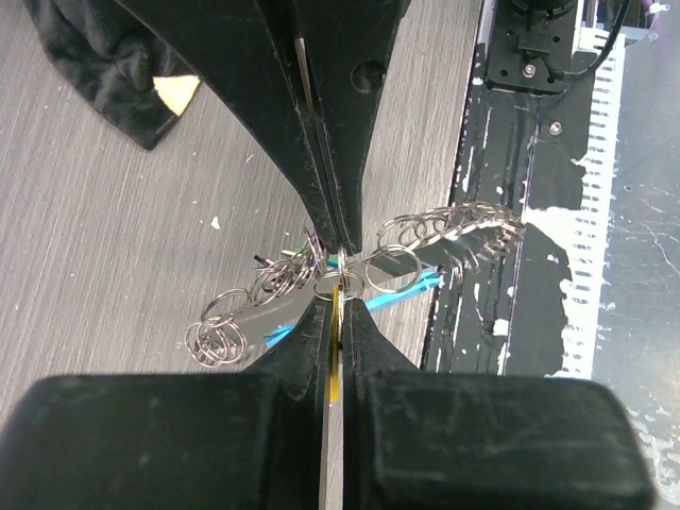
| estimated depth of pixel x=85, y=244 (centimetres) | 36 |
| pixel x=408, y=197 observed depth (centimetres) | 35 |
| straight-line distance pixel x=319, y=304 to pixel x=94, y=333 (centimetres) | 30 |
| pixel x=319, y=304 range from camera (centimetres) | 13 |
| camera range to pixel x=259, y=196 (centimetres) | 36 |
| pixel x=94, y=333 depth from viewpoint (centimetres) | 35 |
